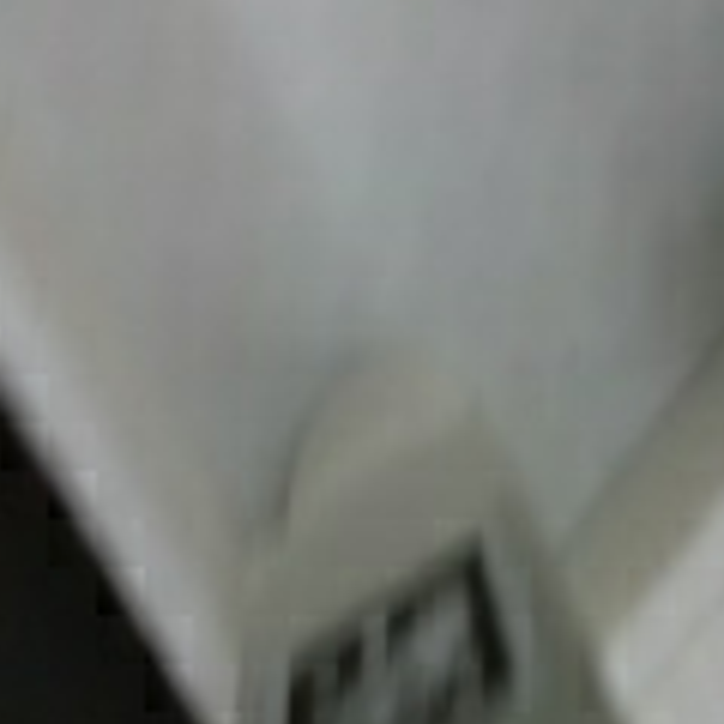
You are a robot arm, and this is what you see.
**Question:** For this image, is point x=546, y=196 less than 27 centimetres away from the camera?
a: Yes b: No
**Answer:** a

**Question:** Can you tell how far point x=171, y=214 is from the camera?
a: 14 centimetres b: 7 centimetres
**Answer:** a

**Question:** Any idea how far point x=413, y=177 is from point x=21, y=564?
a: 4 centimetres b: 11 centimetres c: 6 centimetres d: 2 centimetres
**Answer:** c

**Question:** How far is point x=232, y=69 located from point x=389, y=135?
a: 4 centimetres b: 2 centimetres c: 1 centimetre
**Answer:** b

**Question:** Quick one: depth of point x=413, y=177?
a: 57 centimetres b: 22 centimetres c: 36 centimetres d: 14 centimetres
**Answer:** d

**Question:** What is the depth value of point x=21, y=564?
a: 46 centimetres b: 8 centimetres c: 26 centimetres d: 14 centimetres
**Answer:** d

